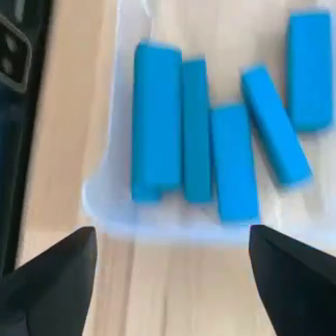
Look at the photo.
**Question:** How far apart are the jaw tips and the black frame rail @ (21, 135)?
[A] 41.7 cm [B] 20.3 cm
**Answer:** B

